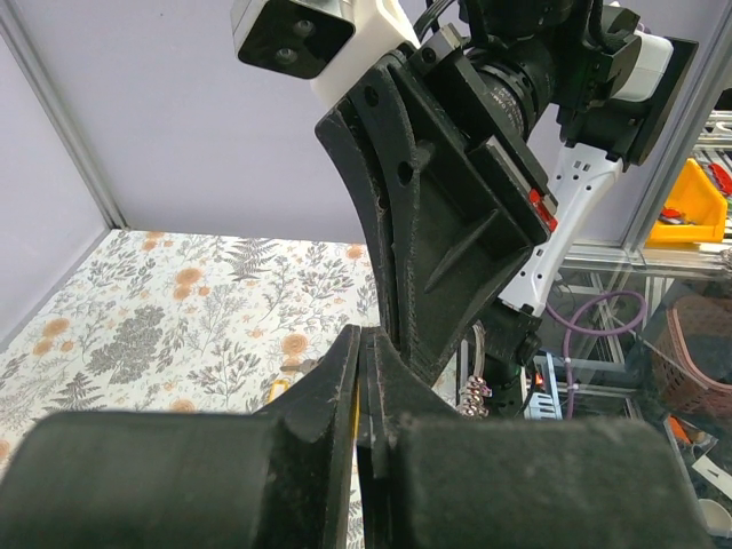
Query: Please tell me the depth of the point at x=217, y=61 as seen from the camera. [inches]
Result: Looks like 27 in.
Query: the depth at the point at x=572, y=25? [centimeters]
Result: About 24 cm from the camera.
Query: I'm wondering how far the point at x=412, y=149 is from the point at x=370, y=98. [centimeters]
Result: My estimate is 3 cm.
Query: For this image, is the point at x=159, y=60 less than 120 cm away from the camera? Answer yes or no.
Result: Yes
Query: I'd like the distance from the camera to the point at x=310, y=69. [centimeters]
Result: Its depth is about 21 cm.
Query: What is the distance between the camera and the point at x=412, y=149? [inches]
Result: Depth: 7 in.
